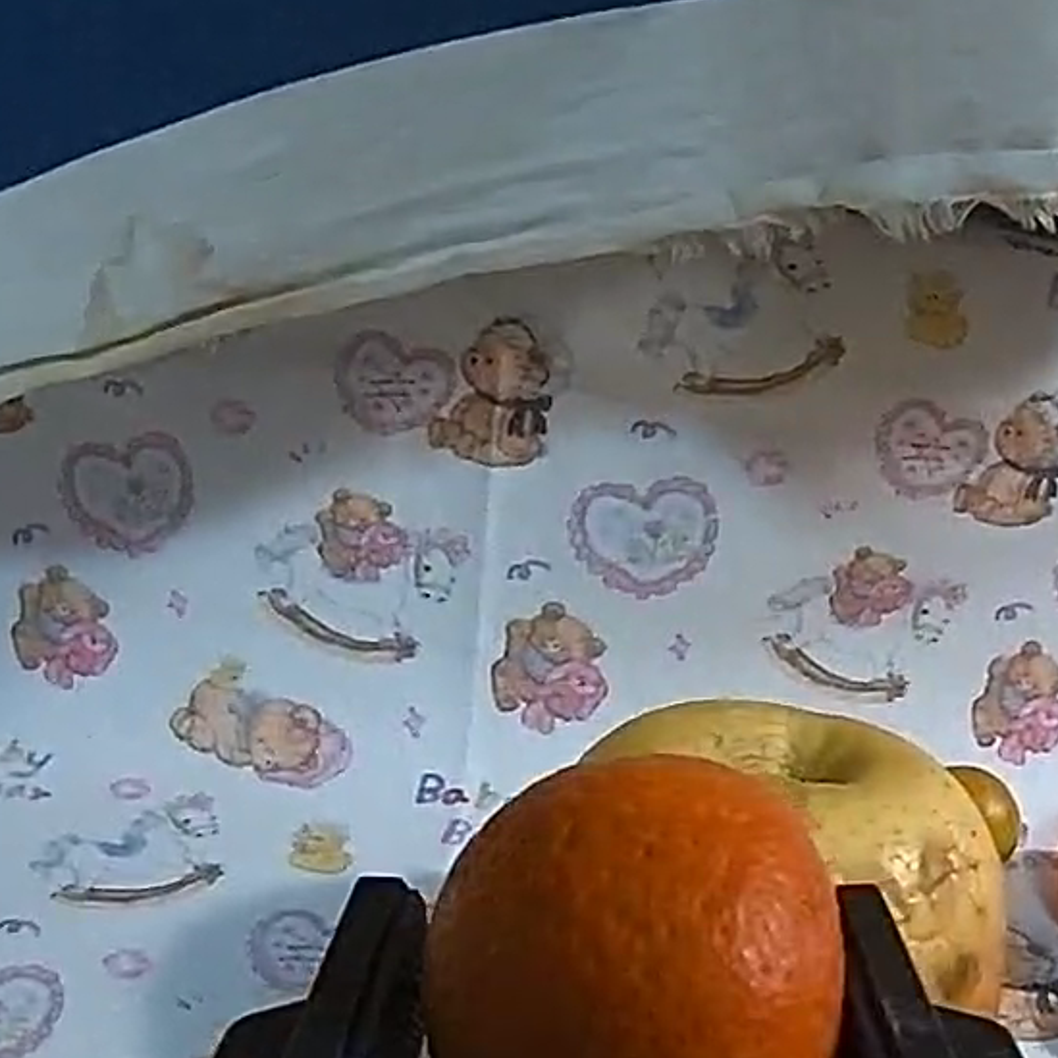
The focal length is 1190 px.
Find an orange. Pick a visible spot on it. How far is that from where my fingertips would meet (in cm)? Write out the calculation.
Where the fingertips would meet: at (602, 914), depth ≈ 13.1 cm
Orange: at (636, 958), depth ≈ 8.9 cm
Ahead = object depth − fingertip depth = 8.9 − 13.1 = -4.2 cm
Right of the fingertips ≈ 0.3 cm
Down from the fingertips ≈ -0.8 cm
Total distance = √(ahead² + right² + down²) = √((-4.2)² + 0.3² + (-0.8)²) = 4.3 cm
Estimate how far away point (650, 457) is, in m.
0.288
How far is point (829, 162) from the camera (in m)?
0.185
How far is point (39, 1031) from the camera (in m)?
0.214
